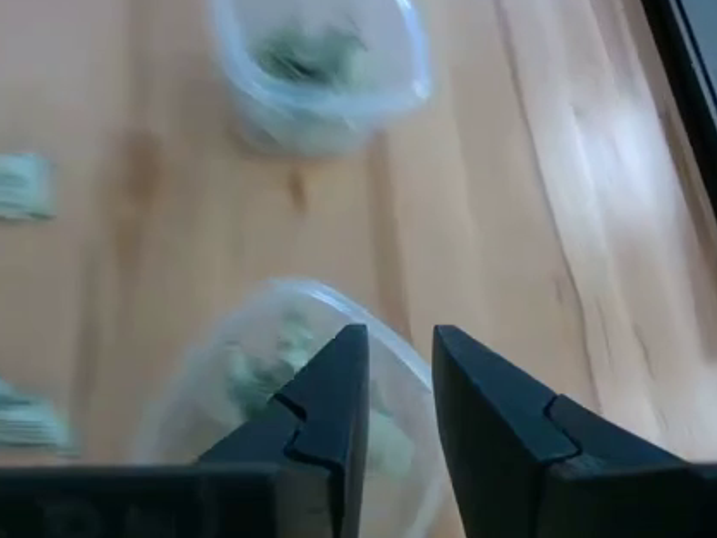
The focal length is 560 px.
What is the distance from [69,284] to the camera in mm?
205

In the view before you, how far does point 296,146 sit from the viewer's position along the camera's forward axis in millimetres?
250

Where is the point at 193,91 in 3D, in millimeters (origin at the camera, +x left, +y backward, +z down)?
(75, -252, -80)

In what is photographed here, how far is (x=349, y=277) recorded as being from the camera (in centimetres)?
24.8

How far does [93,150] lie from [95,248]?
1.69 inches

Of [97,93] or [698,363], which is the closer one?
[97,93]

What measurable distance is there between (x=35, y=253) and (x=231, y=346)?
0.090 meters

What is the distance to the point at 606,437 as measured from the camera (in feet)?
0.216

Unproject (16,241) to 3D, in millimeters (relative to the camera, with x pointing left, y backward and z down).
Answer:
(125, -204, -10)

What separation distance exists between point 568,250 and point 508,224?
0.038 meters

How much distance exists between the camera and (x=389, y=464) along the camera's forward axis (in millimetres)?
183

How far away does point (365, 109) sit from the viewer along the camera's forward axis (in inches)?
8.50

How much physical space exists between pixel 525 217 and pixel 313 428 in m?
0.254

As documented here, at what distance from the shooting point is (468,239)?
0.279m

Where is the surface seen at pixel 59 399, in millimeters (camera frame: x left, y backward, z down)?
(102, -191, 45)

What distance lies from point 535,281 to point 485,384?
21.6 cm

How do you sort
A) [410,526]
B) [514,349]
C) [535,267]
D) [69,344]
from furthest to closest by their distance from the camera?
[535,267]
[514,349]
[69,344]
[410,526]

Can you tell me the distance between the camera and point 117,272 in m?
0.213

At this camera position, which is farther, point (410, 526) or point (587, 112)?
point (587, 112)

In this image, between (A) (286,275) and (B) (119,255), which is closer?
(B) (119,255)

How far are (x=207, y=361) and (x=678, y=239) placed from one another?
29.3 centimetres

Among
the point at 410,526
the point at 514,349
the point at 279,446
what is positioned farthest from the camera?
the point at 514,349

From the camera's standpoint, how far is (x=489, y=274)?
0.276 m
